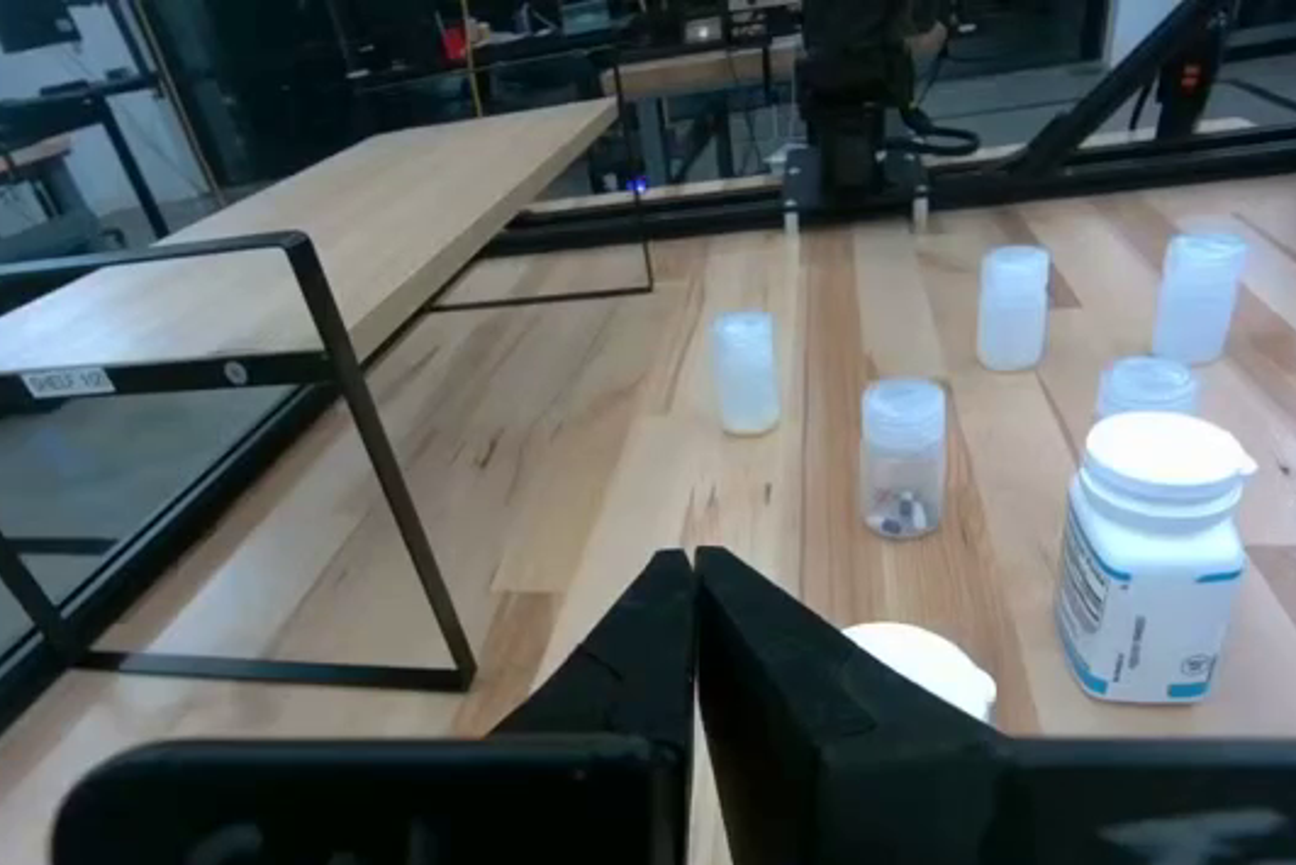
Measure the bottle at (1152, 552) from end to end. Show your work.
Physical size ≈ 9.2 cm
Edges: (1136, 700), (1169, 412)
Apparent size = √((1169 − 1136)² + (700 − 412)²) = 290 px
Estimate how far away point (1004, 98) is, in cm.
343.4
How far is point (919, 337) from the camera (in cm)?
49.0
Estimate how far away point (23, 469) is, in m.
2.380
